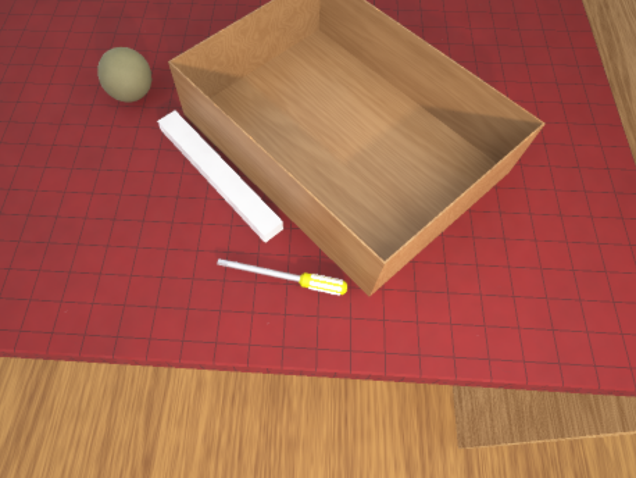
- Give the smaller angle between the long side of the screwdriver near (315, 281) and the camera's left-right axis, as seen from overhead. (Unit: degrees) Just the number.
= 11
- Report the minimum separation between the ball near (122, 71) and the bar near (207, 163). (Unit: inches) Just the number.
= 1.6
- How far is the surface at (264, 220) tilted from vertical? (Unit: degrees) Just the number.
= 89
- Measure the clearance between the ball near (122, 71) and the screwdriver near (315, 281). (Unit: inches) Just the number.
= 8.5
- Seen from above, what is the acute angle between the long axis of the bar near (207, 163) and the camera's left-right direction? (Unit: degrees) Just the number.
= 48
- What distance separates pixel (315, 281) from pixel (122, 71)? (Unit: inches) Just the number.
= 11.9
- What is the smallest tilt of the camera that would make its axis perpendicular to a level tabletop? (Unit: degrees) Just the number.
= 27
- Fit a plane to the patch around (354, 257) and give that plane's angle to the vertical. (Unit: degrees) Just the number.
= 0
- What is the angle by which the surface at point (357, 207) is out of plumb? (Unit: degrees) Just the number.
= 90
